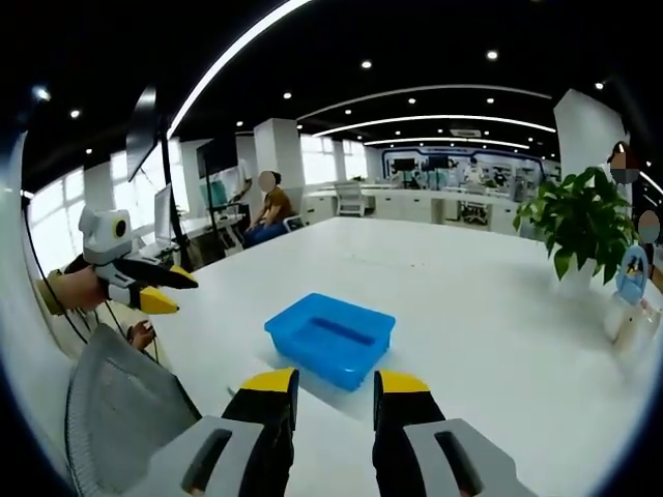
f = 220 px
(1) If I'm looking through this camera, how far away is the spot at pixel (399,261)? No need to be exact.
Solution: Depth: 25 in.
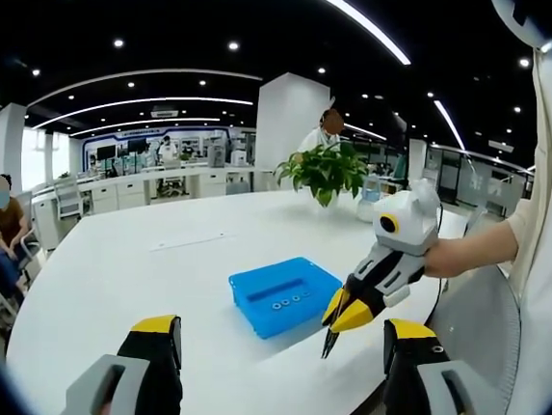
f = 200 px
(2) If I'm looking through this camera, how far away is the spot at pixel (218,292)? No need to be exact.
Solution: Depth: 14 in.
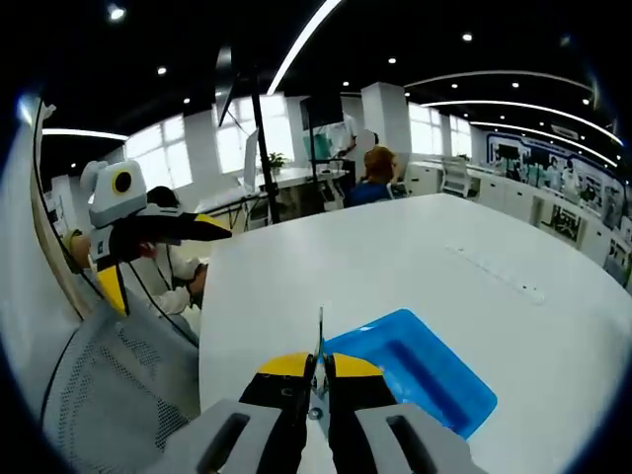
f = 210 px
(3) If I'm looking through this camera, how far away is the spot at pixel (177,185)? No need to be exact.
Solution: Depth: 129 in.
